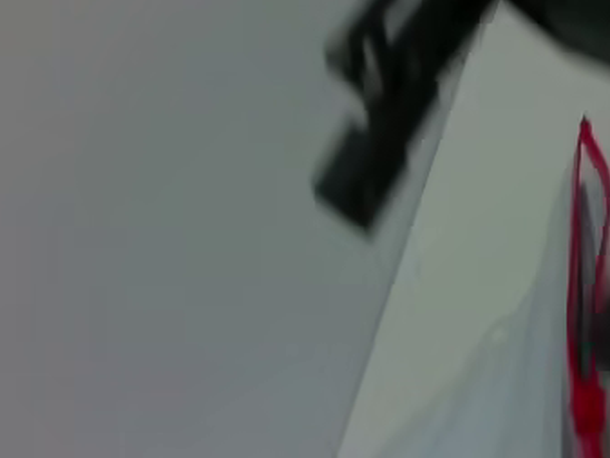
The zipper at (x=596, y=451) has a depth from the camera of 40.7 centimeters.
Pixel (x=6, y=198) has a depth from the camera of 49.3 centimeters.
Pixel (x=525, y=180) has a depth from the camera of 59.0 centimeters.
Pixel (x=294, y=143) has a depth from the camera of 62.1 centimeters.
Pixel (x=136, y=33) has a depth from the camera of 56.8 centimeters.
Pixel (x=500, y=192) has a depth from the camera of 60.5 centimeters.
